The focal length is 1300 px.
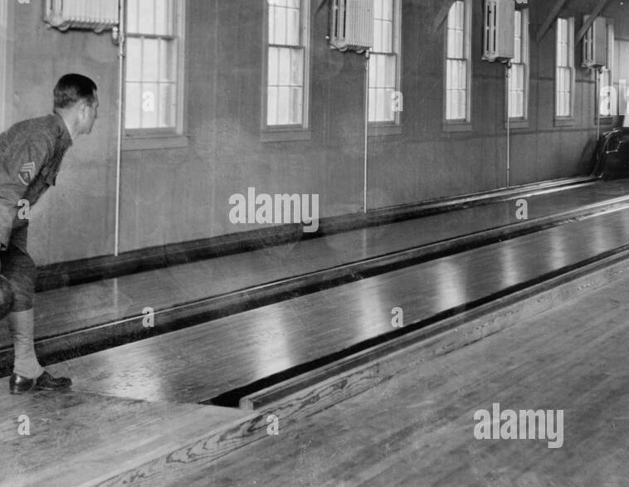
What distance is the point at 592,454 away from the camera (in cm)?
493

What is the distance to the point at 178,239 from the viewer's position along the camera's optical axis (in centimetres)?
1041

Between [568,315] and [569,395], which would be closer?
[569,395]

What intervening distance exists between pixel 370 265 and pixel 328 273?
62 centimetres

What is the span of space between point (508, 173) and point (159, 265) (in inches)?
358

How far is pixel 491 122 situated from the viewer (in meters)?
17.1

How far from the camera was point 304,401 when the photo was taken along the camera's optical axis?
5.55m

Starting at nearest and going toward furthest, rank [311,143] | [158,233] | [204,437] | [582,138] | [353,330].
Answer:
[204,437] → [353,330] → [158,233] → [311,143] → [582,138]

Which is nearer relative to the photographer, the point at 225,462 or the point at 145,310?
the point at 225,462

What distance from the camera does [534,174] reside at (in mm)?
18785

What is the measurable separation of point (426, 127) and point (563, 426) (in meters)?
9.90

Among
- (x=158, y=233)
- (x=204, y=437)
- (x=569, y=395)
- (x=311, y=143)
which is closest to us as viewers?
(x=204, y=437)

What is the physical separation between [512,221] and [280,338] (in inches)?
265

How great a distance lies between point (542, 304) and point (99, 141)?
3400 mm

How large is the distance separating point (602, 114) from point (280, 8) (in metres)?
11.7

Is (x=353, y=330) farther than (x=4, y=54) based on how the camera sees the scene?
No

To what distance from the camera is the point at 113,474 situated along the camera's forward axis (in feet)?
13.9

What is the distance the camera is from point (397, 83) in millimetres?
14278

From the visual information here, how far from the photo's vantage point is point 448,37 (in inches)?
622

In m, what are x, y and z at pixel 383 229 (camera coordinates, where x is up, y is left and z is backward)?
(0.13, -0.65, -12.25)

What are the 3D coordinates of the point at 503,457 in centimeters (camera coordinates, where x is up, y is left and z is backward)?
(-80, -70, -487)

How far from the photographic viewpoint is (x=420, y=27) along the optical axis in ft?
48.3

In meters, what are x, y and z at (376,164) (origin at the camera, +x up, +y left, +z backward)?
(0.83, -0.65, -13.70)
